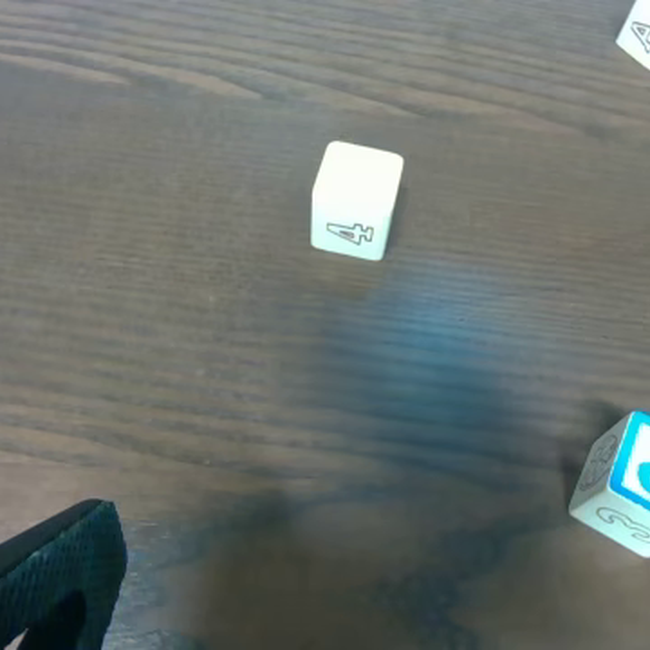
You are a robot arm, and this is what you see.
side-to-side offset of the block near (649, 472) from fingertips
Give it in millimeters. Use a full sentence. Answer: Laterally, the block near (649, 472) lies away from the gripper tips by 77 millimeters to the right.
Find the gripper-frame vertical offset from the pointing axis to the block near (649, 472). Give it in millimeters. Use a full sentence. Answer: In the gripper's own frame, the vertical correction needed to align with the block near (649, 472) is 41 millimeters down.
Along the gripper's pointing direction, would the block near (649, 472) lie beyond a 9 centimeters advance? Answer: no
